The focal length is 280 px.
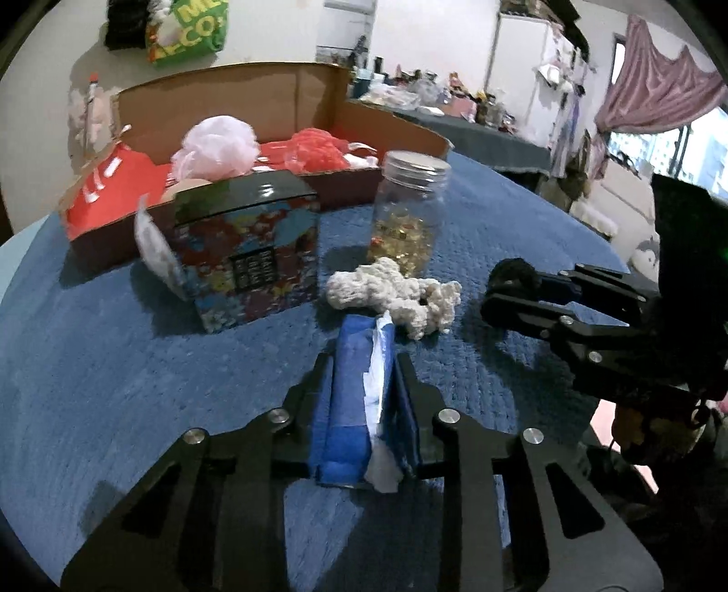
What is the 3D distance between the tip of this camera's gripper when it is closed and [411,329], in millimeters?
31

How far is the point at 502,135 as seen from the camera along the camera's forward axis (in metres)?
1.04

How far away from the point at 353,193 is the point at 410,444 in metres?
0.21

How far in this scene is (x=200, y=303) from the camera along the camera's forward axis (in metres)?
0.12

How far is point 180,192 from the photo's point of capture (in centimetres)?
11.2

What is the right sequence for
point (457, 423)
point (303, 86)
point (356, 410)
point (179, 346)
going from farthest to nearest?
point (303, 86) → point (179, 346) → point (356, 410) → point (457, 423)

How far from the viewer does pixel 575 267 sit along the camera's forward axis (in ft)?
0.54

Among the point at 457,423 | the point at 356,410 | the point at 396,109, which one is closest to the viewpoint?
the point at 457,423

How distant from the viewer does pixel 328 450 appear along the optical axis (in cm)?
8.8

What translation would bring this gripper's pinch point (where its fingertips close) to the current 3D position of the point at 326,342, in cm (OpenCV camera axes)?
(-1.8, -0.8, 0.9)

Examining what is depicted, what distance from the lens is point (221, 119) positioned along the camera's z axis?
0.23 m

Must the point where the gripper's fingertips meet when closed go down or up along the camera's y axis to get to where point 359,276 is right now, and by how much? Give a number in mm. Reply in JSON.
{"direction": "up", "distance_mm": 42}

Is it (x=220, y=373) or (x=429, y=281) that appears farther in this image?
(x=429, y=281)

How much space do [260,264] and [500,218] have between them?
27.7 centimetres

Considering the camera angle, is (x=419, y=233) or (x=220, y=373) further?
(x=419, y=233)

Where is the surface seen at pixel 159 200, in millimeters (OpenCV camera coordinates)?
(-209, -93, 225)

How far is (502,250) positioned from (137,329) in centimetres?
28.8

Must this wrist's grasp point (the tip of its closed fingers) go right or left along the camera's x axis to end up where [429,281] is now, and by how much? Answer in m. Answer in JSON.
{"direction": "right", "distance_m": 0.039}

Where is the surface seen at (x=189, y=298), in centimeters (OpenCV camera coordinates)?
(-10.3, 0.5, 14.5)

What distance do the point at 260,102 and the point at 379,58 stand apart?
4.072 ft

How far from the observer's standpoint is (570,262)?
246 mm

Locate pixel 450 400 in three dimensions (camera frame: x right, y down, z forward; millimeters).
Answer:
(42, 52, 121)

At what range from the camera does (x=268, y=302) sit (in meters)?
0.14

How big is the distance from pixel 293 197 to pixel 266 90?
0.35 m

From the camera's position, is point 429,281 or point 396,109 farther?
point 396,109

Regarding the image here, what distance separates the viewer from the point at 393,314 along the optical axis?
0.460 feet

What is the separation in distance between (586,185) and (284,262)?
250.9 centimetres
